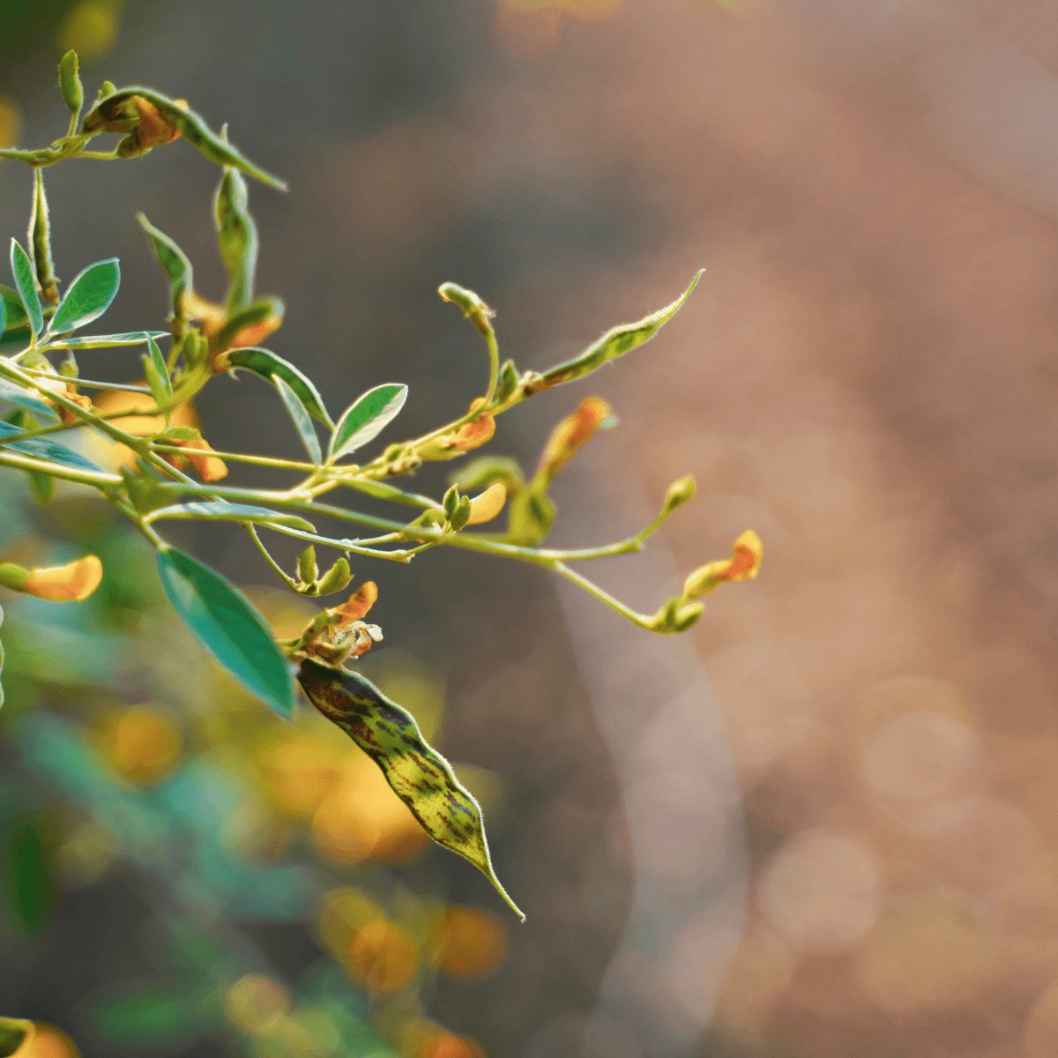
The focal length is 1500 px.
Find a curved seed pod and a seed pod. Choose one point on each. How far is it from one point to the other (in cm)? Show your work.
Curved seed pod: at (403, 762), depth ~ 29.3 cm
Seed pod: at (171, 117), depth ~ 27.5 cm
Gap in the image plane ~ 12.8 cm
Depth gap = 29.3 - 27.5 = 1.8 cm
Distance = sqrt(gap in the image plane**2 + depth gap**2) = sqrt(12.8**2 + 1.8**2) = 12.9 cm
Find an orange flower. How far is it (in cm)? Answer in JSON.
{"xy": [54, 579], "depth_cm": 30.8}
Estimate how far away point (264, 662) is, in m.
0.26
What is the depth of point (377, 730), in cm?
29.2
